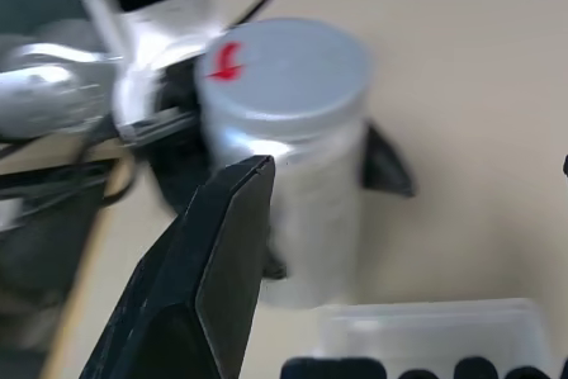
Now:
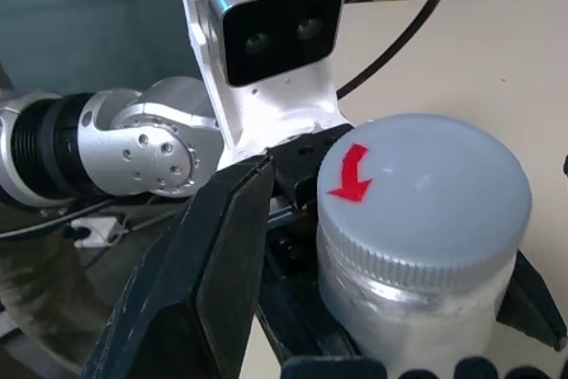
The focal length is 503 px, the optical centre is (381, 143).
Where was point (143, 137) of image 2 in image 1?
[36, 77]
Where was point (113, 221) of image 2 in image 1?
[19, 201]
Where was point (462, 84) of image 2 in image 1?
[357, 23]
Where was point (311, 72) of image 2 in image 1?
[197, 2]
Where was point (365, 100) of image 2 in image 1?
hidden
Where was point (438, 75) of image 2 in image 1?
[334, 16]
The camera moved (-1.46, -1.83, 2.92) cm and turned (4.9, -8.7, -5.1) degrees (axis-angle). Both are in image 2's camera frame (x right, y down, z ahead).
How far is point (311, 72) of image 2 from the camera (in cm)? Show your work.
In image 1: (197, 2)
Lens distortion: small
Without the rotation = (197, 2) rotated by (-4.9, 8.7, 5.1) degrees = (293, 41)
Disparity in y = 41 - 72 = -31 px
Pixels from centre = 41 - 143 = -102 px
Depth = (focal length · move down - pixels from centre · move ahead) / disparity = (503 · (-1.83) - (-102) · 2.92) / (-31) = (-920.49 - (-297.84)) / (-31) = -622.65 / (-31) = 20.1 cm
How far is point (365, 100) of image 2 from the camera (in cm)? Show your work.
In image 1: hidden, so can't triangulate
Depth ≈ 45.6 cm
